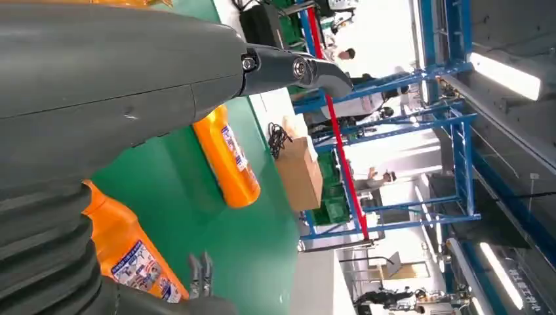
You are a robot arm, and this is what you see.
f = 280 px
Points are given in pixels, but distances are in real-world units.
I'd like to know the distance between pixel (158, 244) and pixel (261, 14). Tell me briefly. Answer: 82.5 cm
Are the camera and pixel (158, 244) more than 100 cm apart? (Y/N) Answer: N.
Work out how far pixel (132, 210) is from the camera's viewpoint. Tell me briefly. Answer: About 40.2 cm.
